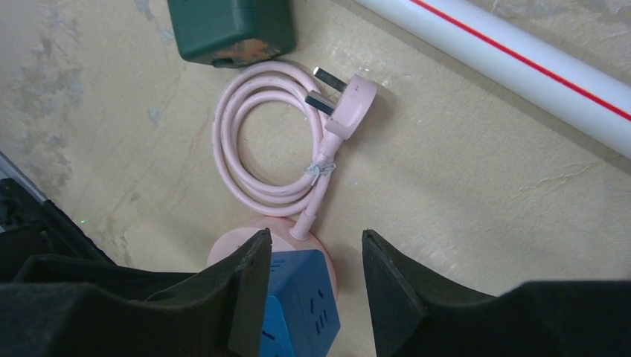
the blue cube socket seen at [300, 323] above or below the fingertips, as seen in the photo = below
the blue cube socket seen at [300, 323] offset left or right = left by 0.009 m
